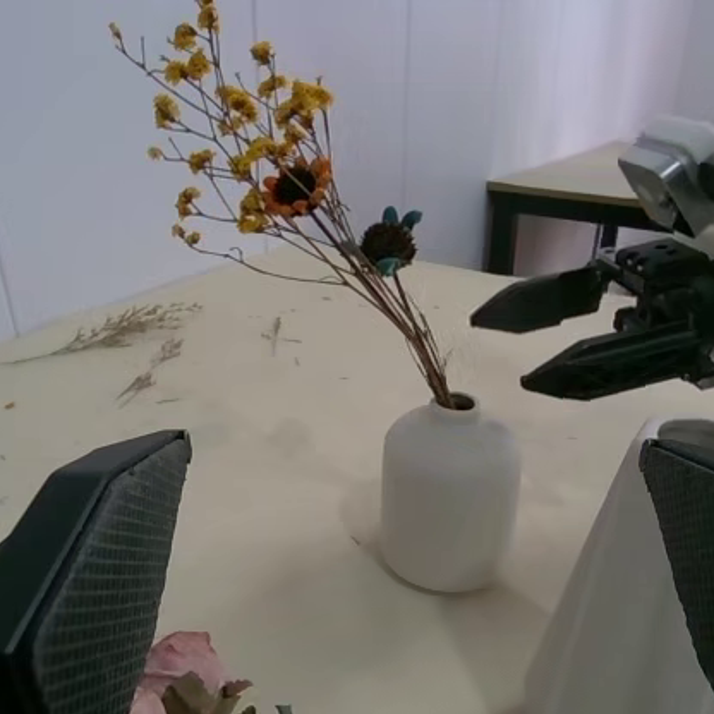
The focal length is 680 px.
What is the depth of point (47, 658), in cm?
6.1
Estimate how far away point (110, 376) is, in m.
0.588
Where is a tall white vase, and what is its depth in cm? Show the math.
Position in the image: (448, 459)
Endpoints: (448, 591), (453, 411)
Size in the image = √((453 − 448)² + (591 − 411)²) = 180 px
Real size ≈ 9.3 cm
Depth = focal length × real size ÷ size in the image = 680 × 9.3 ÷ 180 = 35.1 cm
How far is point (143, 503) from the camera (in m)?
0.085
